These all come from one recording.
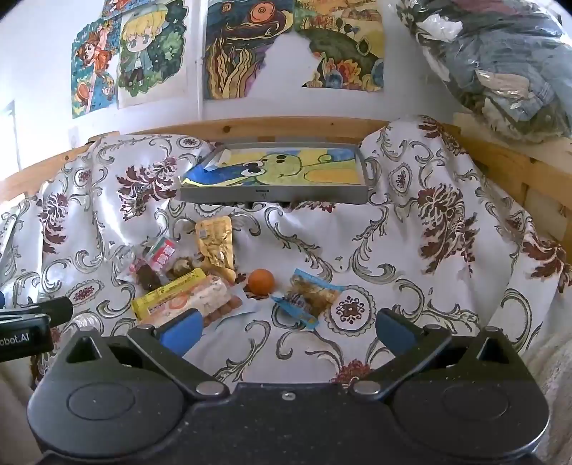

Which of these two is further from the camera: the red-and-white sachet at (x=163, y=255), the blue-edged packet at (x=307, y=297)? the red-and-white sachet
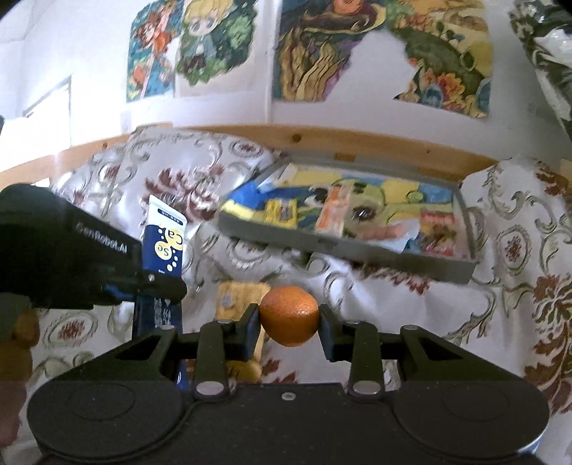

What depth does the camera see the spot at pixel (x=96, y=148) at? 49.0 centimeters
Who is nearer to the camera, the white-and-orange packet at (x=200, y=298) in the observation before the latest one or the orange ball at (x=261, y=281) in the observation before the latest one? the white-and-orange packet
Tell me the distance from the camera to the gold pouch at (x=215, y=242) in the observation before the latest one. 38.7 centimeters
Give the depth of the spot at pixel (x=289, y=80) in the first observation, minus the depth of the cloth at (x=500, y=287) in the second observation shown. 40.5 centimeters
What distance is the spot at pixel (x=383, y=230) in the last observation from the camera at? 30.2 centimeters
